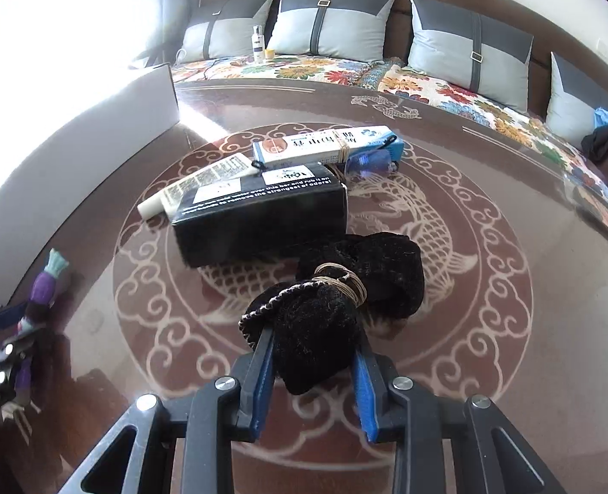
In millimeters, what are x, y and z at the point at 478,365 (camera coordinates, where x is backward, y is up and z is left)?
(-120, -69, -104)

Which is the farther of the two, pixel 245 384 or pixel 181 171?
pixel 181 171

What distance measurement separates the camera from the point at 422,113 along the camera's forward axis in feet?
1.140

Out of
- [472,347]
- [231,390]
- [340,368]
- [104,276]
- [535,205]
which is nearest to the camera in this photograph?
[231,390]

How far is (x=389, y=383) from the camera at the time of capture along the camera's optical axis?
2.89 inches

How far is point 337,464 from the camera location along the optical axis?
0.309 ft

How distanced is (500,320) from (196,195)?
8.75 inches

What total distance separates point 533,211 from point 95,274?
16.96 inches

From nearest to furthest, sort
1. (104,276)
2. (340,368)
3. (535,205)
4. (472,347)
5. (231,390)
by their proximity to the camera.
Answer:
(231,390) → (340,368) → (472,347) → (104,276) → (535,205)

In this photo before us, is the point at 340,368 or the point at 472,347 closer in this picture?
the point at 340,368

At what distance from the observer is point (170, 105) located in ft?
1.007

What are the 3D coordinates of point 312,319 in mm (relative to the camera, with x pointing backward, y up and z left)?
(-104, -29, -3)

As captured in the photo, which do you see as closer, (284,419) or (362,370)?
(362,370)

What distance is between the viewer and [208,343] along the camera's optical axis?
0.446 ft

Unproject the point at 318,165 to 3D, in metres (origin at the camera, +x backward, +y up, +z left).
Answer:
(-0.187, 0.060, -0.010)

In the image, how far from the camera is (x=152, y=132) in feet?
0.983

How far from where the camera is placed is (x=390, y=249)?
128 millimetres

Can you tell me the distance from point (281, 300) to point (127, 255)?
0.490ft

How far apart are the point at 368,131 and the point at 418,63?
0.935 metres

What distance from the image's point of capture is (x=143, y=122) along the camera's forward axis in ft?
0.913

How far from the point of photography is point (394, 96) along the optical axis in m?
0.396

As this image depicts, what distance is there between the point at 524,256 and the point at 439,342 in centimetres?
12.8

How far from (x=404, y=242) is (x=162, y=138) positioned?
339mm
